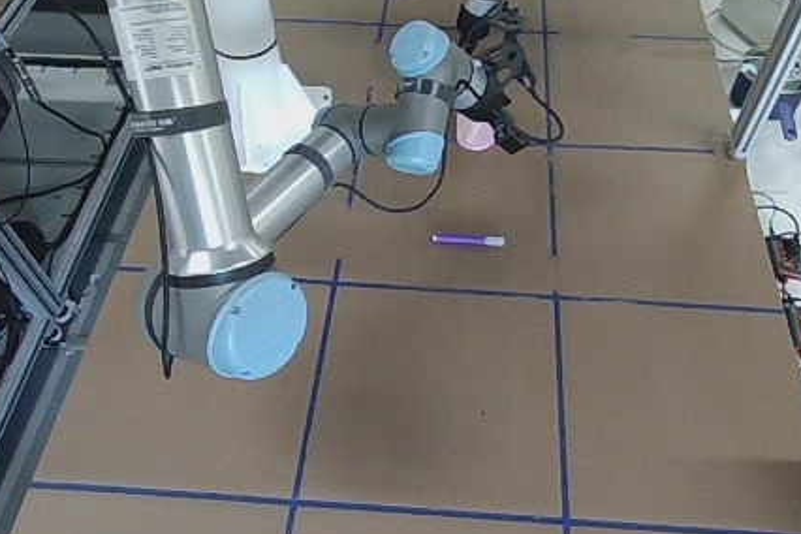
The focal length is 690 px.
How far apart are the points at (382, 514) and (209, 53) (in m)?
0.668
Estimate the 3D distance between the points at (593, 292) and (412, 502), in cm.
50.3
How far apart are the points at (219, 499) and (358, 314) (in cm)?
38.2
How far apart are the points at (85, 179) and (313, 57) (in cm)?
119.1
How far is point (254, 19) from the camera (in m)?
1.226
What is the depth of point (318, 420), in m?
1.104
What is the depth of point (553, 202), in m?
1.379
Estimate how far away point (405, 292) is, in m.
1.251
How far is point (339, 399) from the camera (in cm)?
112.5
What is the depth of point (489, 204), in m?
1.370
